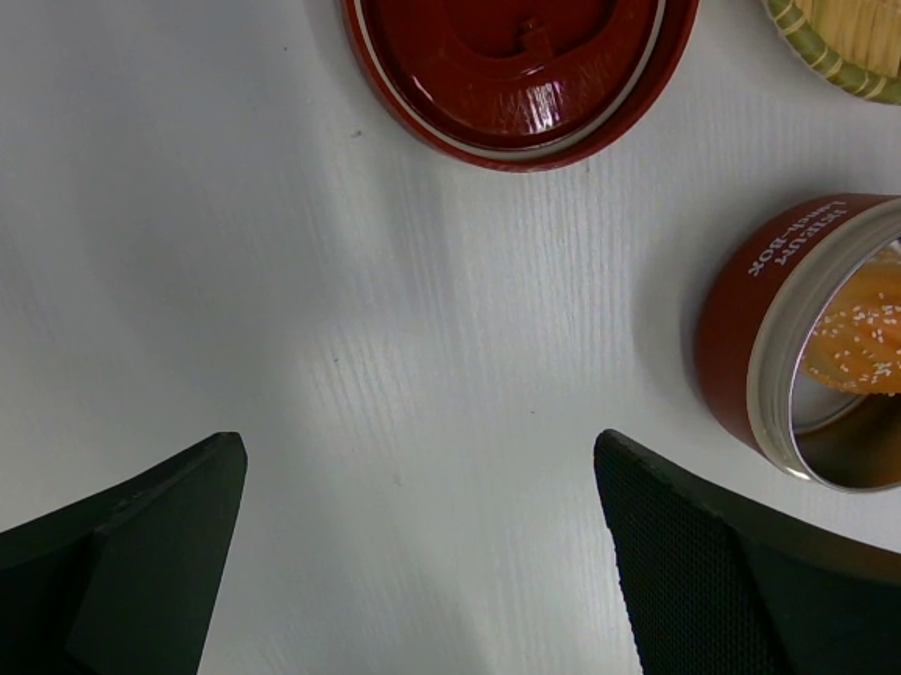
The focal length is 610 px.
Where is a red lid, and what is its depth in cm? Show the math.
Position in the image: (512, 80)
Opposite edges: (373, 81), (666, 81)
Size in pixels = 666 - 373 = 293 px
Physical size ≈ 10.1 cm
Depth = focal length · physical size / size in pixels = 610 · 10.1 / 293 = 21.0 cm
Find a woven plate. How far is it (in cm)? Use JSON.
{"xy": [847, 33], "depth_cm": 21.3}
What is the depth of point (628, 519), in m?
0.124
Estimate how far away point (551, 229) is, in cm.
23.2
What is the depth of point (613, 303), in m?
0.248
